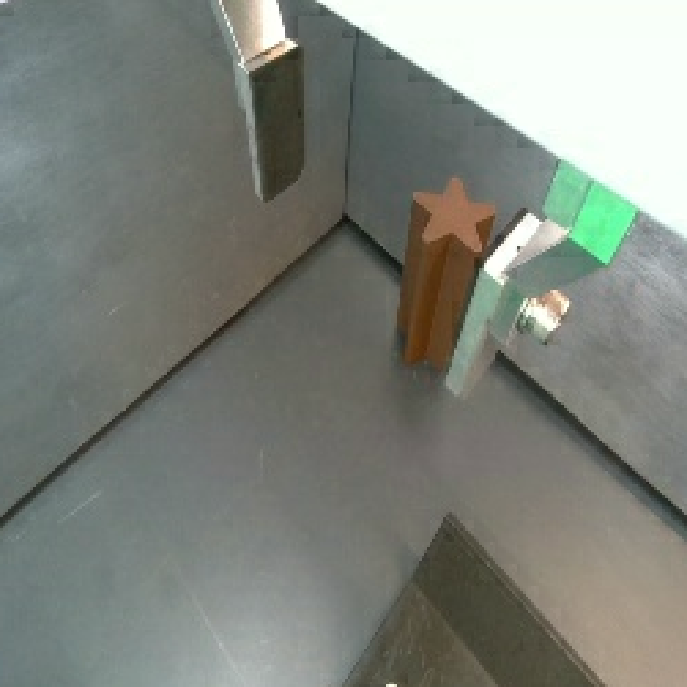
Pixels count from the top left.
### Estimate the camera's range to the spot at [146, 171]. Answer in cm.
It's about 31.5 cm away.

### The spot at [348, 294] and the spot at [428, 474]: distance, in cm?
Roughly 13.9 cm in a straight line.

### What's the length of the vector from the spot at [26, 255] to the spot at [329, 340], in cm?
I get 21.8 cm.

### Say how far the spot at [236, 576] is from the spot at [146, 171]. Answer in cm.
Around 22.7 cm.

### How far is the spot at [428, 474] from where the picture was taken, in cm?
Maybe 30.3 cm.

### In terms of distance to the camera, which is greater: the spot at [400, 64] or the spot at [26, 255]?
The spot at [400, 64].

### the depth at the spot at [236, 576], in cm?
27.0 cm, roughly.

